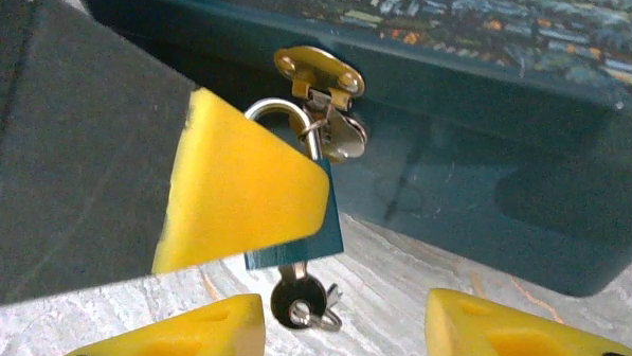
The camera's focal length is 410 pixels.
sideways offset the padlock at (306, 246) vs gripper
(in mm)
9 to the left
For the fingers to point straight at the brass-yellow hasp at (317, 69), how much horizontal and vertical travel is needed? (in mm)
7 to the left, 47 up
How big is the sideways gap from the hand to the key at (295, 303), and which way? (in mm)
12 to the left
How far does the hand have to reach forward to get level with the brass-yellow hasp at (317, 69)? (in mm) Number only.
35
